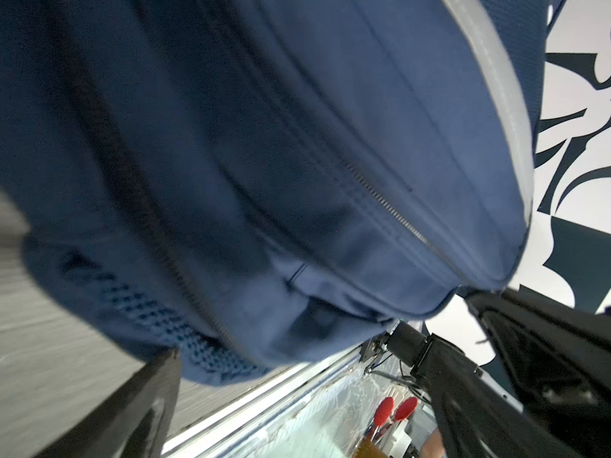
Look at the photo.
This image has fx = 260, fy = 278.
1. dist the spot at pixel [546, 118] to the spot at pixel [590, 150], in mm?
108
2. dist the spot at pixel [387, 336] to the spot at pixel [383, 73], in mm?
510
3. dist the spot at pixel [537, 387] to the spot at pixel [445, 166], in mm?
165
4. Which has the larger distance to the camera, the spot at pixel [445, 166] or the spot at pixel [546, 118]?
spot at pixel [546, 118]
